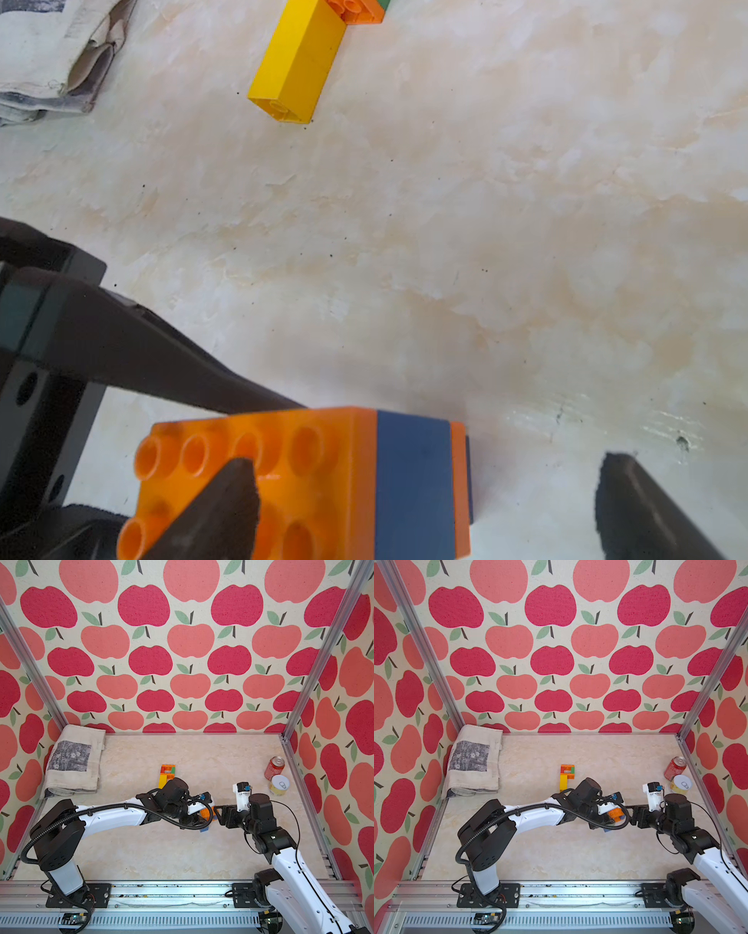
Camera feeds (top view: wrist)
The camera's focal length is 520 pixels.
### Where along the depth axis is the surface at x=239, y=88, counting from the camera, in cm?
41.0 cm.

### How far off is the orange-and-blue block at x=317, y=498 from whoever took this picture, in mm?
129 mm.

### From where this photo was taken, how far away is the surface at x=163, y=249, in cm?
40.1 cm.

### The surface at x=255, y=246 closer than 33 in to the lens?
Yes.

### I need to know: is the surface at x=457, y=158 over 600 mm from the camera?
No.

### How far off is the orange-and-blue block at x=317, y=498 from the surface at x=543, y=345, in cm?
13.5 cm.

